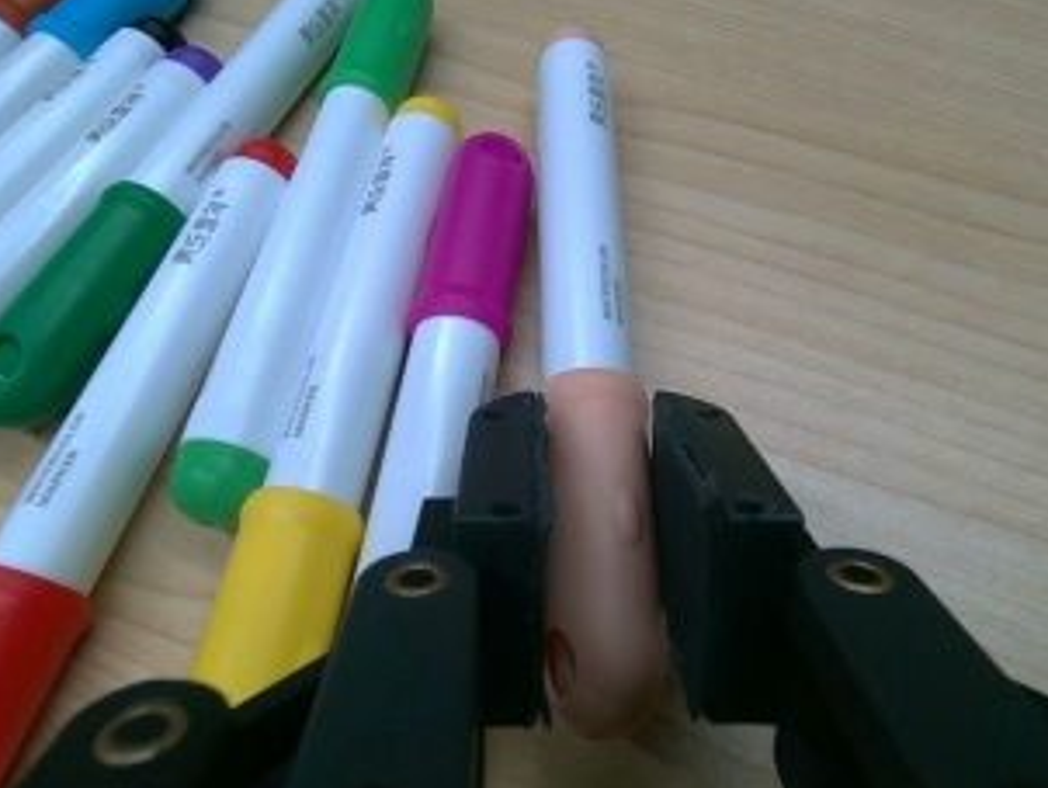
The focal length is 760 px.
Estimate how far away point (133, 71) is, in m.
0.16
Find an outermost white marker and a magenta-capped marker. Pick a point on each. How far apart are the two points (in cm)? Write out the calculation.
Outermost white marker: pixel (581, 230), depth ~ 11.6 cm
Magenta-capped marker: pixel (470, 248), depth ~ 13.3 cm
Gap in the image plane ~ 1.8 cm
Depth gap = 13.3 - 11.6 = 1.7 cm
Total distance = sqrt(gap in the image plane**2 + depth gap**2) = sqrt(1.8**2 + 1.7**2) = 2.5 cm
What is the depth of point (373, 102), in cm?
15.2
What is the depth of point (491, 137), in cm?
14.5
